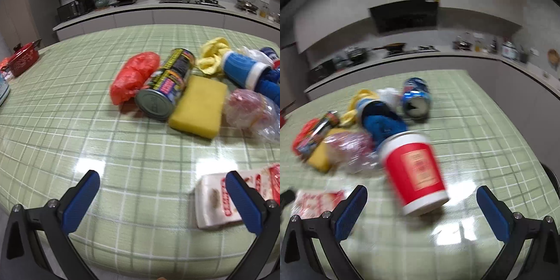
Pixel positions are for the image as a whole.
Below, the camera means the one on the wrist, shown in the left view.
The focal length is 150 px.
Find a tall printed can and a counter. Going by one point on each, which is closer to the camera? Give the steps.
Tall printed can: pixel (165, 84), depth ≈ 18.5 cm
Counter: pixel (43, 133), depth ≈ 21.1 cm
Depths: 18.5 < 21.1
Answer: tall printed can
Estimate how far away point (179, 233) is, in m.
0.127
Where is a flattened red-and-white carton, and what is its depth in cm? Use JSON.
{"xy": [213, 200], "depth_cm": 11.8}
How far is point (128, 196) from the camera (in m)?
0.154
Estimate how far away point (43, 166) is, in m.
0.173
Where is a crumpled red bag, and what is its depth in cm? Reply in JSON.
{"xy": [133, 77], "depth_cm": 20.1}
